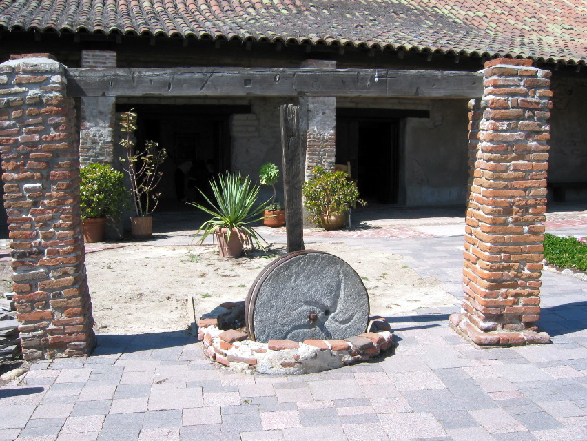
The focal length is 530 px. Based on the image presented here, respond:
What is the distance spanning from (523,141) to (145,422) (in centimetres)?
324

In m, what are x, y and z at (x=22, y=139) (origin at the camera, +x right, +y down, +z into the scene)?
(-1.85, -0.56, 3.65)

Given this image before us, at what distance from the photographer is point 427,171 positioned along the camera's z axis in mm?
12131

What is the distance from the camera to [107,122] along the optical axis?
866 centimetres

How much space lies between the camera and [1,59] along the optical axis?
9.14 metres

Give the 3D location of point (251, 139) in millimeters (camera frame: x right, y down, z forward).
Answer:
(-834, -1627, 10665)

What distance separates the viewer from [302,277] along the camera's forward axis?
12.7 ft

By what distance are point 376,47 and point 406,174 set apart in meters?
3.37

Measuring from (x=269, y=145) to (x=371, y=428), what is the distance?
8.24 metres

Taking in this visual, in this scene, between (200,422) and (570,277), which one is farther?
(570,277)

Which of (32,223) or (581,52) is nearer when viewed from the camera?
(32,223)

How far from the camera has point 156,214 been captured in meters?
11.4

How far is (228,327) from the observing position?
4.36 m

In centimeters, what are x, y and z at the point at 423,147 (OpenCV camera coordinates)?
(293, -165, 1204)

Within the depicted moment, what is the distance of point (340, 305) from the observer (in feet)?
13.2

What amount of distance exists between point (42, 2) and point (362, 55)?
233 inches

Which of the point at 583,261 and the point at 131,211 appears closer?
the point at 583,261

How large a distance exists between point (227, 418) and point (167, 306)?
241cm

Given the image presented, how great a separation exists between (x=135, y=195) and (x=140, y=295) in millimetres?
4264

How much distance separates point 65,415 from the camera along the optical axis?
3.13 meters

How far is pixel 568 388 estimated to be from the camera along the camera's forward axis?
3489mm

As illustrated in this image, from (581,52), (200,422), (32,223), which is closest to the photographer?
(200,422)

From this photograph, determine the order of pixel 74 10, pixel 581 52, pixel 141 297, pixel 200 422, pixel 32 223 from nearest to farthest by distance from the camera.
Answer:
pixel 200 422 < pixel 32 223 < pixel 141 297 < pixel 74 10 < pixel 581 52
